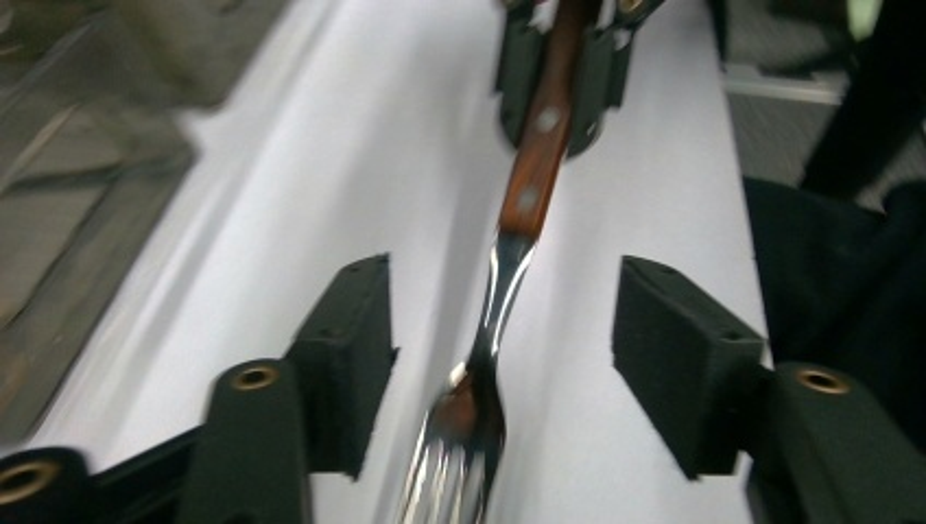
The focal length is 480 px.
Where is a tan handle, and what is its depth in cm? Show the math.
Position in the image: (544, 138)
Edges: (530, 110), (568, 121)
Size in the image = √((568 - 530)² + (121 - 110)²) = 40 px
Physical size ≈ 1.2 cm
Distance from the camera = focal length · physical size / size in the image = 480 · 1.2 / 40 = 14.4 cm
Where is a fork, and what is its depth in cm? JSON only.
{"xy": [461, 437], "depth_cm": 13.0}
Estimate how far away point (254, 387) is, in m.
0.064
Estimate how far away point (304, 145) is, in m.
0.240
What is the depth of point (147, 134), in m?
0.203
